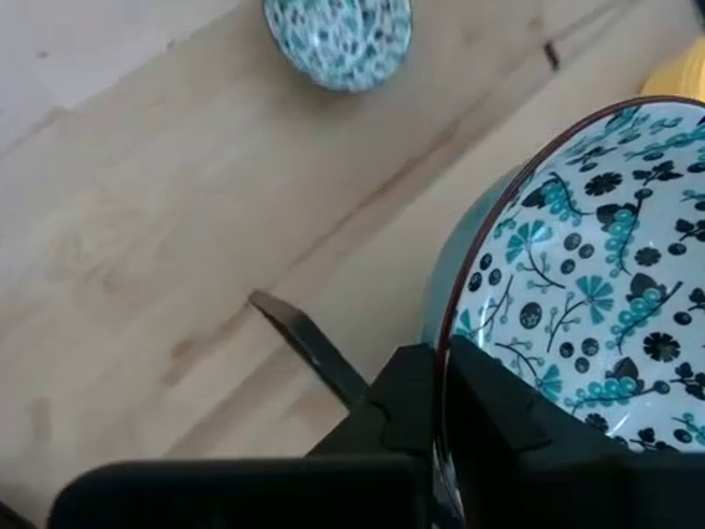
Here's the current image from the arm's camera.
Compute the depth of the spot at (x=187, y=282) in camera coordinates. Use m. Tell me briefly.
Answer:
From the viewpoint of this photo, the spot at (x=187, y=282) is 0.397 meters away.
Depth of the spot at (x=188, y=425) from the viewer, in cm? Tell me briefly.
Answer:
In this image, the depth of the spot at (x=188, y=425) is roughly 40.1 centimeters.
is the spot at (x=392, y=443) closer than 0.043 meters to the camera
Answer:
No
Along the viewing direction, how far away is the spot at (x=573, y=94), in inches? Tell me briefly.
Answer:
The camera sees the spot at (x=573, y=94) at a depth of 14.3 inches.
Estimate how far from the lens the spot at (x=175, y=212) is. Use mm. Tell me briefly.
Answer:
In camera coordinates, the spot at (x=175, y=212) has a depth of 392 millimeters.
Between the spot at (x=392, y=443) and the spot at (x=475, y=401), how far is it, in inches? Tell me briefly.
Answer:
Measured point to point, the spot at (x=475, y=401) and the spot at (x=392, y=443) are 0.7 inches apart.
